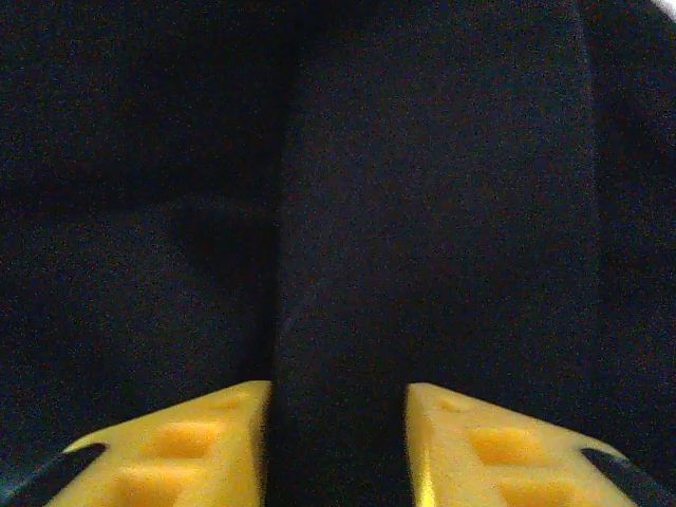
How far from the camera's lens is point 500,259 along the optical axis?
111mm

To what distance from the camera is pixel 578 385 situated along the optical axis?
0.109 m

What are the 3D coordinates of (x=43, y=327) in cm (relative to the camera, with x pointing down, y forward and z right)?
(1.8, 10.0, -7.1)

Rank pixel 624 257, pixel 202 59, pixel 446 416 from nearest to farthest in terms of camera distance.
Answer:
pixel 446 416 < pixel 202 59 < pixel 624 257

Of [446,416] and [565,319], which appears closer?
[446,416]

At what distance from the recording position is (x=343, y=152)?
0.358ft

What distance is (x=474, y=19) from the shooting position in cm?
11.5

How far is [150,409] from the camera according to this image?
10.0cm

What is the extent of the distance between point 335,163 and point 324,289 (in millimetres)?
33

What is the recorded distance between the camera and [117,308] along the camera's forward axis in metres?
0.103

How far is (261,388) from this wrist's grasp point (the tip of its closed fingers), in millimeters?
19

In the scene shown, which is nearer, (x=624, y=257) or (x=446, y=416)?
(x=446, y=416)

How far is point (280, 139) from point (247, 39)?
26 mm

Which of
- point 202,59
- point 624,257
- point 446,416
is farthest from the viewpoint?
point 624,257

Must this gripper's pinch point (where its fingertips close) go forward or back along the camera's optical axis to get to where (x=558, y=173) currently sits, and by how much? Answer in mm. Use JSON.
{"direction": "forward", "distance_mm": 23}

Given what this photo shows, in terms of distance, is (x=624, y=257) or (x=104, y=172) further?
(x=624, y=257)

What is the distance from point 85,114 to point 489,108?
10.5 cm

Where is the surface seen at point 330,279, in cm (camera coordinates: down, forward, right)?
(0.6, 10.2, -0.1)

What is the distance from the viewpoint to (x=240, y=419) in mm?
72

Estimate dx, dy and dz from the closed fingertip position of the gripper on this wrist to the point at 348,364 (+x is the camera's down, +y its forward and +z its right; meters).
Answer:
(-0.007, 0.004, 0.001)

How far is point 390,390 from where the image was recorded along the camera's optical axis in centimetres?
10.0

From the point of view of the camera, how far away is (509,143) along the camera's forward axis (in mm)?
115

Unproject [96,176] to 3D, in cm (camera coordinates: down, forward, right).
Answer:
(-1.9, 10.3, -6.0)

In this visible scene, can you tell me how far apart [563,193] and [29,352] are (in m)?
0.144

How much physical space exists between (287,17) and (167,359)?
9.1 centimetres

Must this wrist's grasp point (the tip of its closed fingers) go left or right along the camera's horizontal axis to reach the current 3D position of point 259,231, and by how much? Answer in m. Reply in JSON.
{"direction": "left", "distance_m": 0.021}
